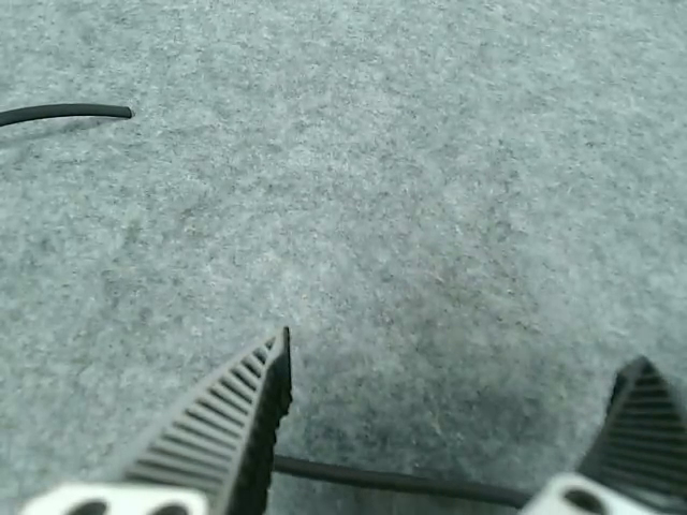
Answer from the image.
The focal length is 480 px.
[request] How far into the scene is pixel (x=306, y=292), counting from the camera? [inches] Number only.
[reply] 7.2
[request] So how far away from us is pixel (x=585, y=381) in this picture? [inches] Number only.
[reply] 7.2
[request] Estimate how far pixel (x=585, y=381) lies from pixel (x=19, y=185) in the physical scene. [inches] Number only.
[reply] 9.0
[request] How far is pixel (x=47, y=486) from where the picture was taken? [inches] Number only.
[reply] 5.6
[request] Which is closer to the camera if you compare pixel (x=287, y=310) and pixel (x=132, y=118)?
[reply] pixel (x=287, y=310)
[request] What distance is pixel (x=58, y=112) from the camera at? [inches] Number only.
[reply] 7.8
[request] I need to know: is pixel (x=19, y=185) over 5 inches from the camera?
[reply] yes
